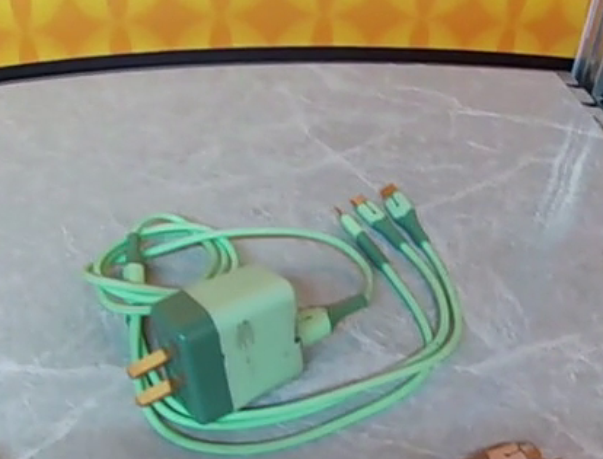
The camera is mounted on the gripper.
Between the point at (51, 297) and the green plug at (225, 351), which is further from where the shot was taken?
=> The more distant is the point at (51, 297).
So is the point at (226, 184) further from the camera than 22 in, would you say? Yes or no?
=> No.
Depth estimate for the point at (427, 21), please. (Unit: inches) Roughly is fine.
=> 17 in.
Which is closer to where the photo was taken from, the point at (318, 172) or the point at (286, 434)?
=> That's the point at (286, 434).
Could you estimate how far the point at (258, 257) is from the camera (inches)? Roughly is fine.
=> Roughly 11 in from the viewpoint.
